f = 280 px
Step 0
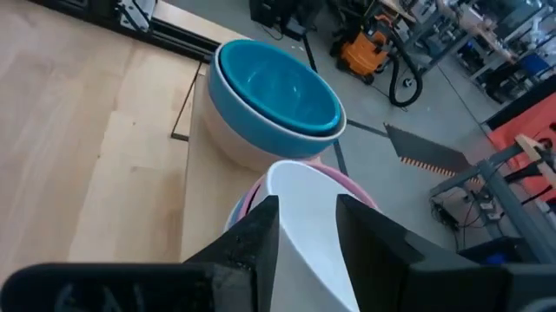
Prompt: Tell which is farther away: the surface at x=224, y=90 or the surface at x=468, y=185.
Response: surface at x=468, y=185

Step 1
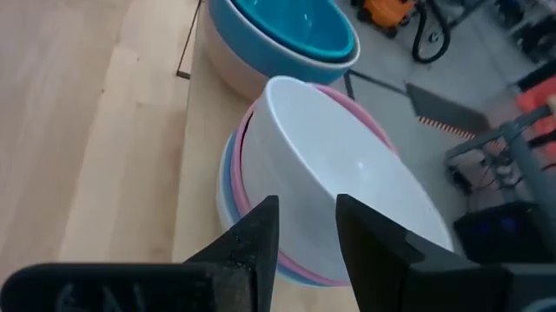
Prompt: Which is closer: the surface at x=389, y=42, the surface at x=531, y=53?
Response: surface at x=389, y=42

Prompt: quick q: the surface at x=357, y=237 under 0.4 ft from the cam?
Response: Yes

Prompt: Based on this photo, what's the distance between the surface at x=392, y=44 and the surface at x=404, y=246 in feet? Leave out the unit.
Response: 11

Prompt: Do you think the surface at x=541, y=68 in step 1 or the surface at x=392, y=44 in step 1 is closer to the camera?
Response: surface at x=392, y=44 in step 1

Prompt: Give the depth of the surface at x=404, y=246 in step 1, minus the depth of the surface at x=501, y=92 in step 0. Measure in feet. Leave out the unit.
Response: -16

